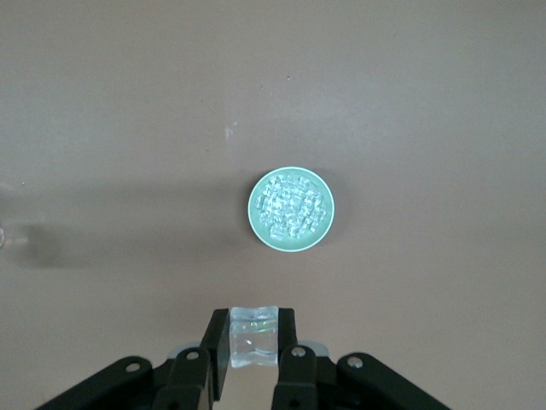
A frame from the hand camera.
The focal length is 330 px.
- estimated depth of the bowl at pixel (x=254, y=205): 0.534 m.
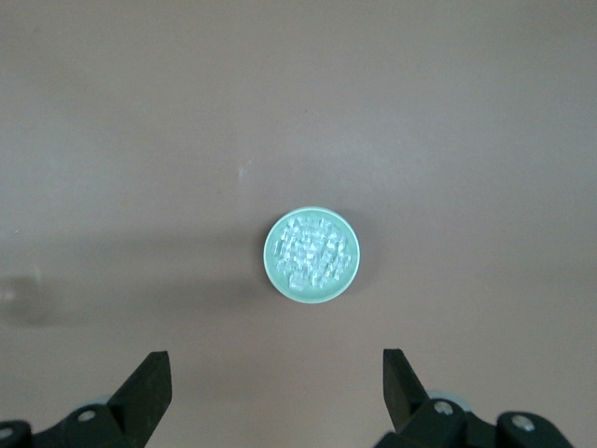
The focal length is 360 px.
- estimated depth of the ice at pixel (x=310, y=250): 0.535 m.
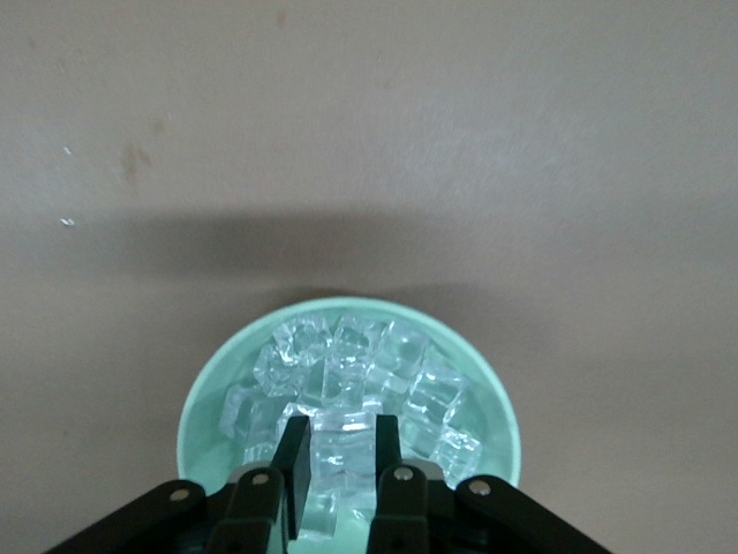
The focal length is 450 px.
- estimated depth of the spot at (x=276, y=189): 0.209 m.
